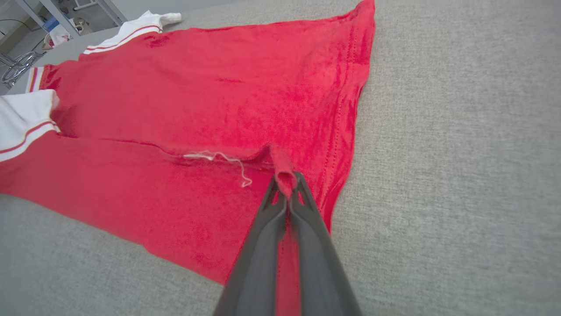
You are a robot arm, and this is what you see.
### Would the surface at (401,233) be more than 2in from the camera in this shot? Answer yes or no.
yes

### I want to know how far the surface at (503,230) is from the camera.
around 11cm

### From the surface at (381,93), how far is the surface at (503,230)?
around 11cm

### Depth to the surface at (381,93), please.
around 16cm

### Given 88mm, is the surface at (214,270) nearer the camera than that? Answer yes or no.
no

